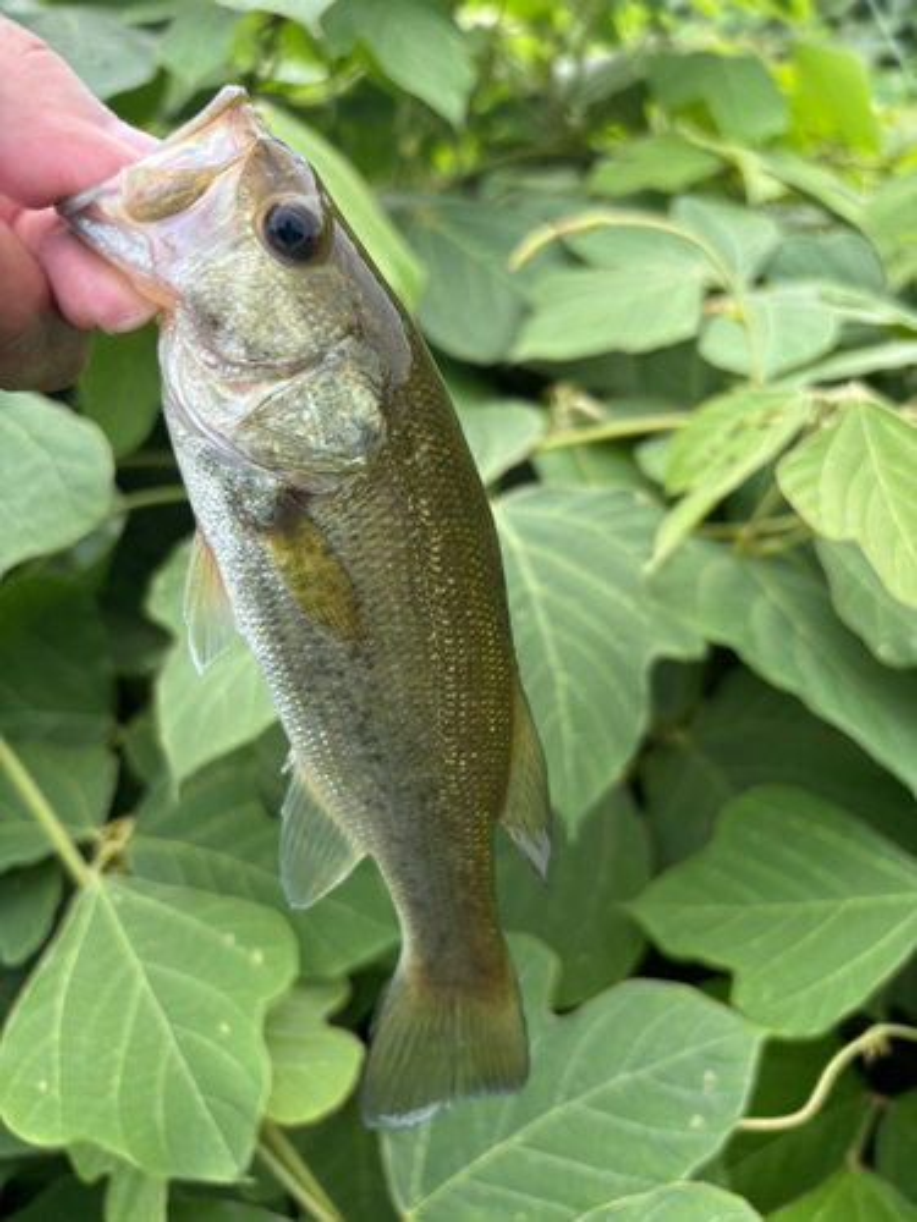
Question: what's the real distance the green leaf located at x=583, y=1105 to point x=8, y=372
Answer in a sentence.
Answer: They're about 24.3 cm apart.

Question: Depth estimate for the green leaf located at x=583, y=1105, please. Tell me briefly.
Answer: About 44.9 cm from the camera.

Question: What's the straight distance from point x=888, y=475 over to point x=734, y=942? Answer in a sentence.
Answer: I get 14.6 cm.

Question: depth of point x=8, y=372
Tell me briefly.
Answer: Roughly 37.0 cm from the viewpoint.

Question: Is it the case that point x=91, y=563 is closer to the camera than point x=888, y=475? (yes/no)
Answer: no

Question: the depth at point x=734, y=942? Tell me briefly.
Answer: Depth: 49.8 cm.

